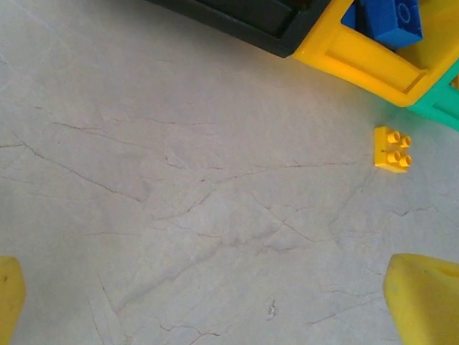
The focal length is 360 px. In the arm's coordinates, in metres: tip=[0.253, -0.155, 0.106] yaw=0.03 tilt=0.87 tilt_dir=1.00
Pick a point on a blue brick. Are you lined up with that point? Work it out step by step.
Blue brick: at (393, 16)
Spot straight below the gripper: (95, 251)
Gap right in the picture ≈ 0.153 m
Gap up in the picture ≈ 0.134 m
Picture right, in the arm's axes = (cos(yaw), sin(yaw)) = (cos(0.03), sin(0.03)) = (1.000, 0.030)
Picture up, in the arm's axes = (-sin(yaw), cos(yaw)) = (-0.030, 1.000)
Move = gap right * picture right + gap up * picture up = 0.153 * (1.000, 0.030) + 0.134 * (-0.030, 1.000) = (0.149, 0.139) m
Goal = tip + move = (0.253, -0.155) + (0.149, 0.139) = (0.402, -0.016) m
Distance to move = sqrt(0.149^2 + 0.139^2) = 0.204 m
Lined up (within 0.02 m)? 0.204 >= 0.02, so no
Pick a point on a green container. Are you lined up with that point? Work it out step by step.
Green container: at (443, 104)
Spot straight below the gripper: (95, 251)
Gap right in the picture ≈ 0.251 m
Gap up in the picture ≈ 0.100 m
Picture right, in the arm's axes = (cos(yaw), sin(yaw)) = (cos(0.03), sin(0.03)) = (1.000, 0.030)
Picture up, in the arm's axes = (-sin(yaw), cos(yaw)) = (-0.030, 1.000)
Move = gap right * picture right + gap up * picture up = 0.251 * (1.000, 0.030) + 0.100 * (-0.030, 1.000) = (0.248, 0.108) m
Goal = tip + move = (0.253, -0.155) + (0.248, 0.108) = (0.501, -0.047) m
Distance to move = sqrt(0.248^2 + 0.108^2) = 0.270 m
Lined up (within 0.02 m)? 0.270 >= 0.02, so no
